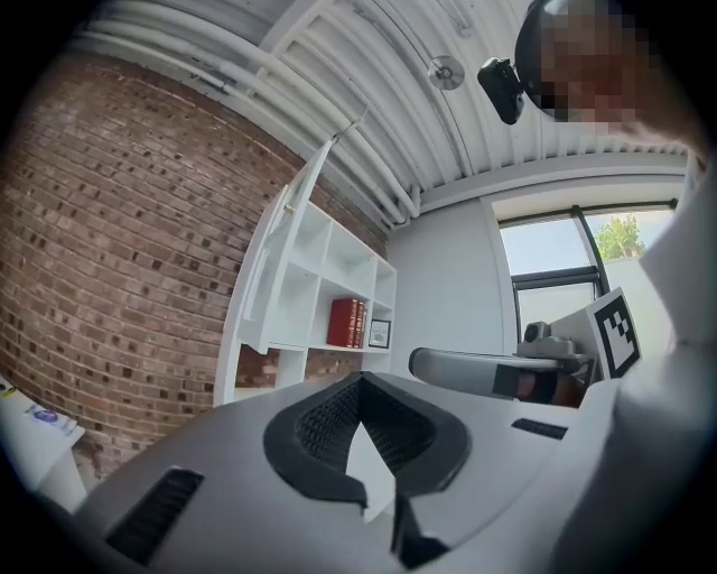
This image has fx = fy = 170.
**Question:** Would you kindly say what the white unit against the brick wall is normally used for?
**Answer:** Storing and displaying things

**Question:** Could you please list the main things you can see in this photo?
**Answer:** I can see a brick wall, a white shelving unit with red books and a frame, a window, a white ceiling with pipes, a black-and-white marker, part of a person wearing head-mounted gear, and a grey and black gripper.

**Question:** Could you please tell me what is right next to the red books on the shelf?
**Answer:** A small framed picture

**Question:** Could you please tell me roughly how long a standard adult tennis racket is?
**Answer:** About 69 cm (27 inches)

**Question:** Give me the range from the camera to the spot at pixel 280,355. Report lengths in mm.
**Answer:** about 765 millimetres

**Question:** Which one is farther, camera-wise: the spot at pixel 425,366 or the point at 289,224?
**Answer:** the point at 289,224

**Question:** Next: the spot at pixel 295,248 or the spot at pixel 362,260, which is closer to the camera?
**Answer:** the spot at pixel 295,248

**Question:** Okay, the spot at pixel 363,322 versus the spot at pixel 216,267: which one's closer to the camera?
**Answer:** the spot at pixel 216,267

